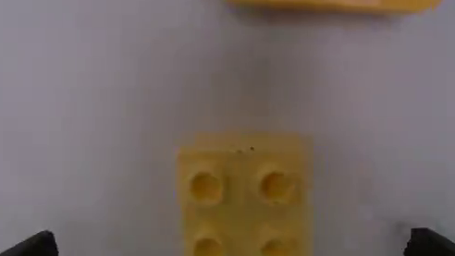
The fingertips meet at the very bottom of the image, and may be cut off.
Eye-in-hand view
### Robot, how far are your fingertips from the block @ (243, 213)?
1.1 cm

